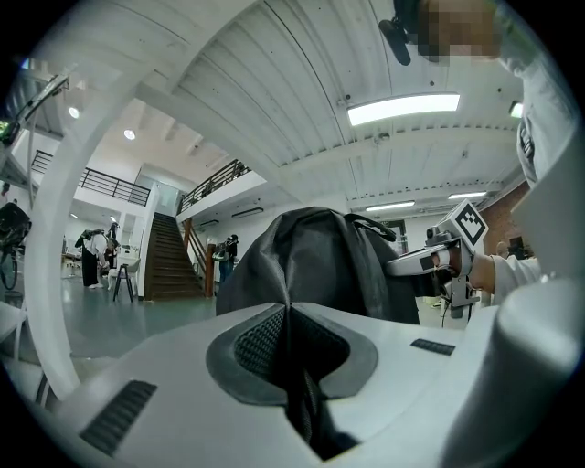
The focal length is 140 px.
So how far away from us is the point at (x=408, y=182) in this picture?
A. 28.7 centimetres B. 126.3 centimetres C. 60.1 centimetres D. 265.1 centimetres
D. 265.1 centimetres

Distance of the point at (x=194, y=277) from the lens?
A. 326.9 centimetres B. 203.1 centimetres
A. 326.9 centimetres

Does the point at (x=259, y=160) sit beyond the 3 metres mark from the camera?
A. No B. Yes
A. No

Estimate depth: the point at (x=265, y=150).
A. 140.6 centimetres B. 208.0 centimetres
B. 208.0 centimetres

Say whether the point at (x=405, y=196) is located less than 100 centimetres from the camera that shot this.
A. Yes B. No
B. No

